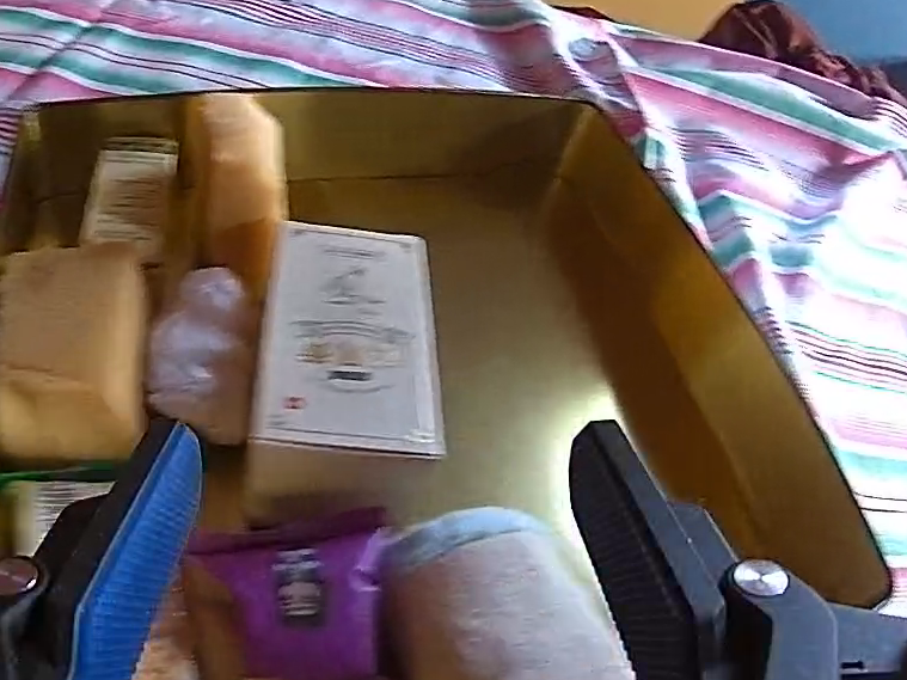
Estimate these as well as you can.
[request] open gripper how much for the white carton @ 349,357? Answer in a sentence.
[reply] My estimate is 0.052 meters.
[request] closer to camera: the purple packet @ 302,583 or the gold box @ 581,304? Answer in a sentence.
[reply] The nearer one is the purple packet.
